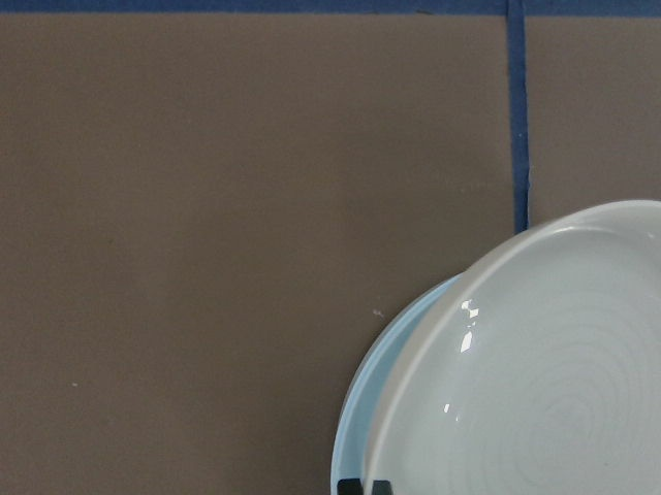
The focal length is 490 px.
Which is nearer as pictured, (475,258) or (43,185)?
(43,185)

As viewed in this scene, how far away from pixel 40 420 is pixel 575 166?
0.261 metres

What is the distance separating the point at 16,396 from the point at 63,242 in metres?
0.060

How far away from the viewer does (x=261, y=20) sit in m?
0.190

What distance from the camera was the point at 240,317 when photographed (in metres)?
0.202

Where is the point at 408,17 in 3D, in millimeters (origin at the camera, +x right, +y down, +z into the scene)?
(33, -102, 207)

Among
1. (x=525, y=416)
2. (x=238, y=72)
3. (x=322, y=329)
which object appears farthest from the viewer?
(x=322, y=329)

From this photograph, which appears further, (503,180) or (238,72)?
(503,180)

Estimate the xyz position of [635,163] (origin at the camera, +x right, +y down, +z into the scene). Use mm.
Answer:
(158, -48, 251)

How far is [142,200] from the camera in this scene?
185mm

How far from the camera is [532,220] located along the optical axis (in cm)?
23.7

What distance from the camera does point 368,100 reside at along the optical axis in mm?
206

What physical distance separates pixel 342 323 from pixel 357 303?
1.1cm

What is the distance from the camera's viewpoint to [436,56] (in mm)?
212

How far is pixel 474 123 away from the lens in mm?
222

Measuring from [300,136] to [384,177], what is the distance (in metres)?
0.041

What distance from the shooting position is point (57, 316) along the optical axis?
18.2 cm

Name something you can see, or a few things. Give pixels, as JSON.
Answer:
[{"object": "pale blue plate", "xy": [354, 442]}]
